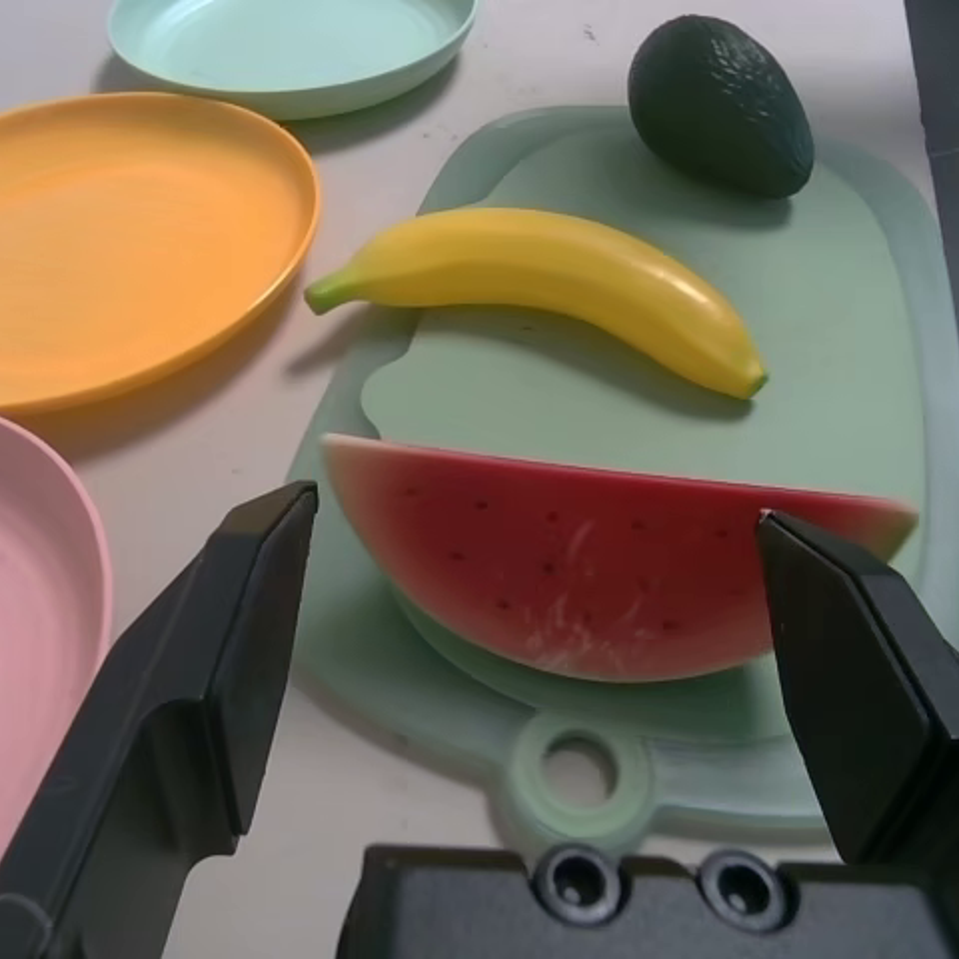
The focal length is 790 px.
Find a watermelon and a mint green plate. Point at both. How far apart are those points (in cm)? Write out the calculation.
Watermelon: at (594, 574), depth ≈ 17.7 cm
Mint green plate: at (286, 58), depth ≈ 43.8 cm
Gap across the image ≈ 28.9 cm
Depth gap = 43.8 - 17.7 = 26.1 cm
Distance = √(gap across the image² + depth gap²) = √(28.9² + 26.1²) = 38.9 cm
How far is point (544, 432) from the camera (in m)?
0.267
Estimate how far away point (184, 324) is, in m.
0.305
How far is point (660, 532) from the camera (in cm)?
16.8
